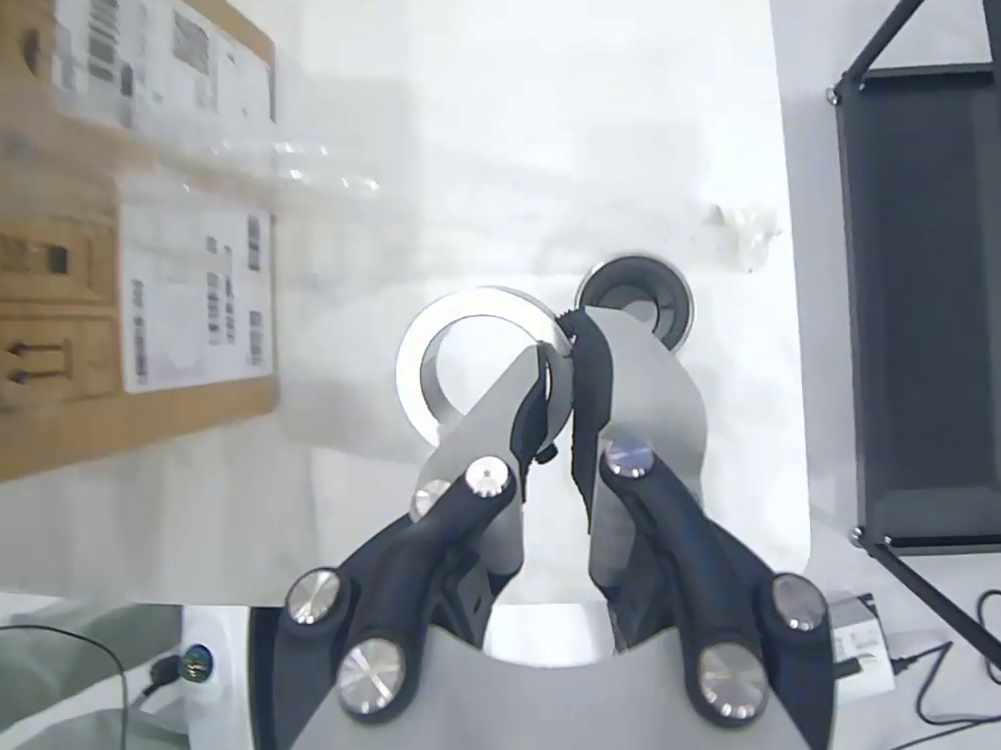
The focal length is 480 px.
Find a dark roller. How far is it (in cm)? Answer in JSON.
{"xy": [674, 302], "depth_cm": 20.8}
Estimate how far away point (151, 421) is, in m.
0.213
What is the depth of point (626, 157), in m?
0.267
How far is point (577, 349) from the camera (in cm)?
12.3
